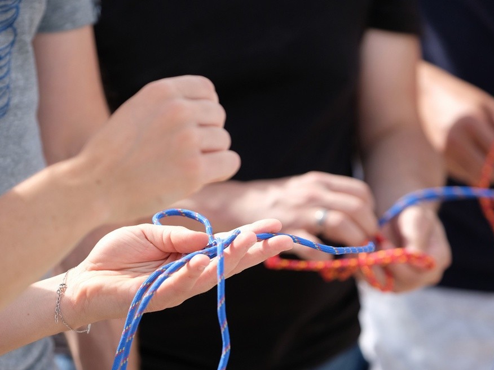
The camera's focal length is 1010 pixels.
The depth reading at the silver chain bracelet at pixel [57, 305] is 95.6 cm.
